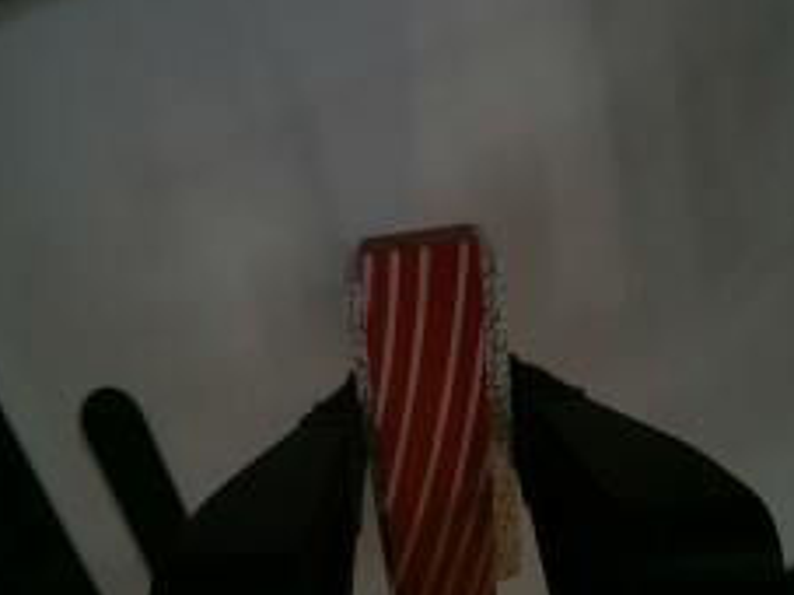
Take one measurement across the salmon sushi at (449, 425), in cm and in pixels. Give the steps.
True size ≈ 2.9 cm
Edges: (368, 435), (507, 419)
Size in pixels = √((507 - 368)² + (435 - 419)²) = 140 px
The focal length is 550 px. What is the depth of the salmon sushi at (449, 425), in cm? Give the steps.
Depth = focal length · true size / size in pixels = 550 · 2.9 / 140 = 11.4 cm
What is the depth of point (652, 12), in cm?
18.2
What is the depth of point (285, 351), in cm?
20.1
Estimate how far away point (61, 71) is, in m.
0.168
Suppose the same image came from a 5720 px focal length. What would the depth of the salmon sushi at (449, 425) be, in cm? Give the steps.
Depth = focal length · true size / size in pixels = 5720 · 2.9 / 140 = 118.5 cm
